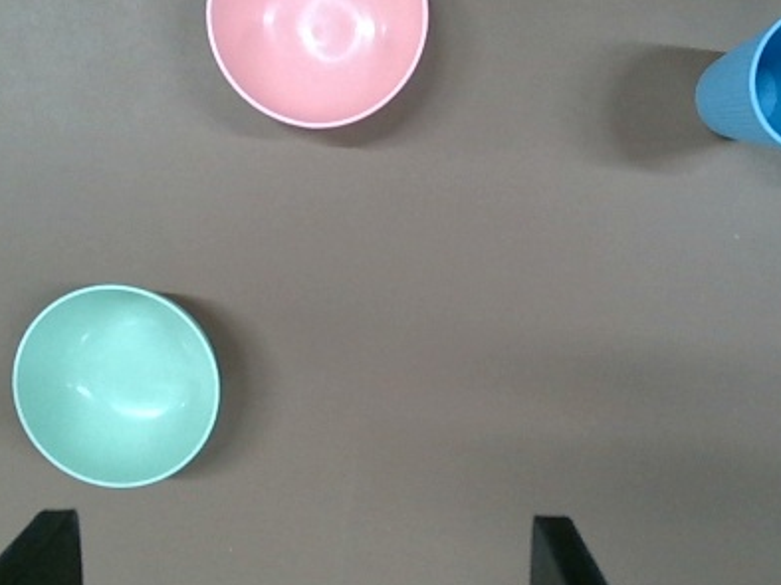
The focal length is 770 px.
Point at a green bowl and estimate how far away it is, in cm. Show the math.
Location: (113, 383)
Edges: (12, 386), (219, 386)
Size in pixels = 219 − 12 = 207 px
Real size ≈ 13.5 cm
Depth = focal length × real size / size in pixels = 770 × 13.5 / 207 = 50.2 cm
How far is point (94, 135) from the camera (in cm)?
52.9
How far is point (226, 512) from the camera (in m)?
0.560
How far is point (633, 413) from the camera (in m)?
0.544
